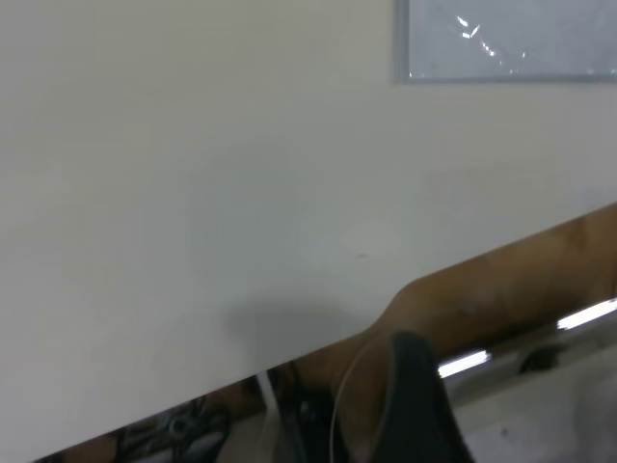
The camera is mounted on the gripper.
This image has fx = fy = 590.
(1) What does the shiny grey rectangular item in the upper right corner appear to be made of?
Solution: Possibly clear or grey plastic.
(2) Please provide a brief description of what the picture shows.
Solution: The picture shows a blurry close view of a plain pale surface with a shiny grey rectangular item in the upper right corner, and a brown, glossy area with dark objects and bright reflections along the lower edge.
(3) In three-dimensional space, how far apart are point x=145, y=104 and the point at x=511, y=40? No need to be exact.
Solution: Point x=145, y=104 and the point at x=511, y=40 sit about 31 centimetres from each other.
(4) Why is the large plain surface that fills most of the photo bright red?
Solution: It is not red; it is pale off-white or grey.
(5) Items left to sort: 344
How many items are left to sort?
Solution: There are 344 items left to sort.
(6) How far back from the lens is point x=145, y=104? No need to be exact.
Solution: From the viewpoint of this photo, point x=145, y=104 is 49 centimetres away.
